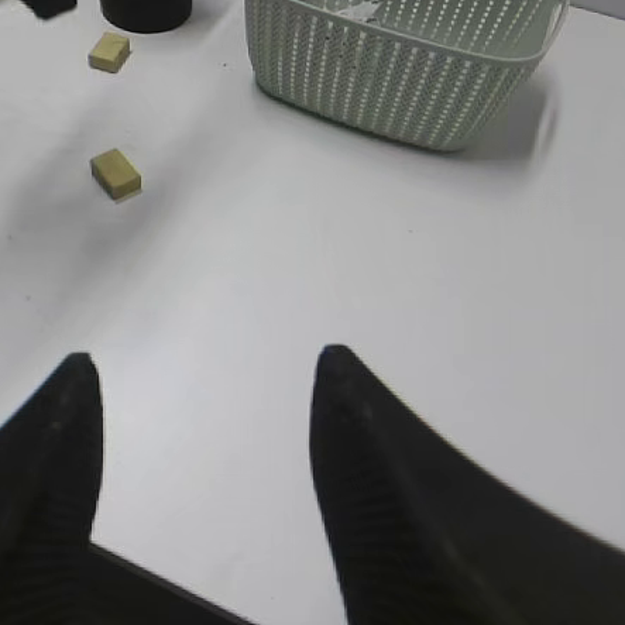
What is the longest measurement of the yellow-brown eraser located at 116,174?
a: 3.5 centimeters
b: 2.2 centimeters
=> a
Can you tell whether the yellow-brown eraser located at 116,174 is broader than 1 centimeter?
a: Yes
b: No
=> a
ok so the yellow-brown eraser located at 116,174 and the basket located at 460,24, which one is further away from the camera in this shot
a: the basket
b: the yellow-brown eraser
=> a
